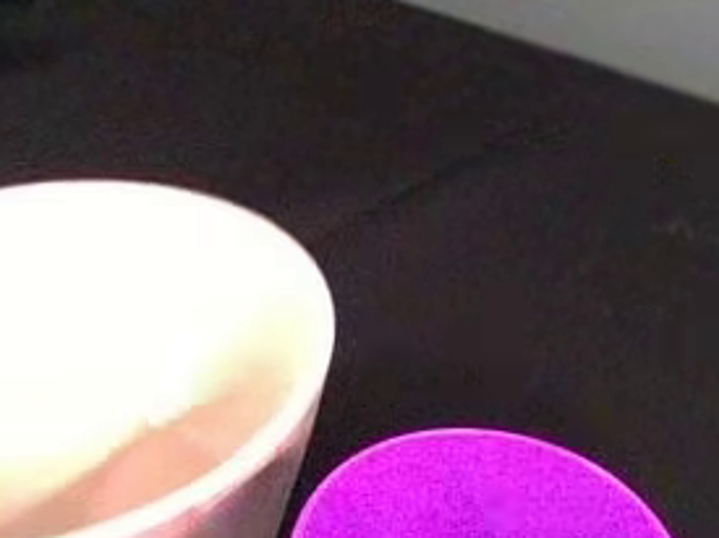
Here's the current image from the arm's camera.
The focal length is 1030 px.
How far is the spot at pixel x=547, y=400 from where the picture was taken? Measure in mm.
around 327 mm
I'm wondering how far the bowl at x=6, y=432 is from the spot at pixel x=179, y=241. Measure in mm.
around 71 mm
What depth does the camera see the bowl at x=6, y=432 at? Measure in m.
around 0.284 m
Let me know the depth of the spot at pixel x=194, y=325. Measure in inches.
around 11.1 in
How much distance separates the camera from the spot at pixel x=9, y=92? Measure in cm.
around 50.8 cm
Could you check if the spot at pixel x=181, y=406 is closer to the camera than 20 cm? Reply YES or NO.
NO
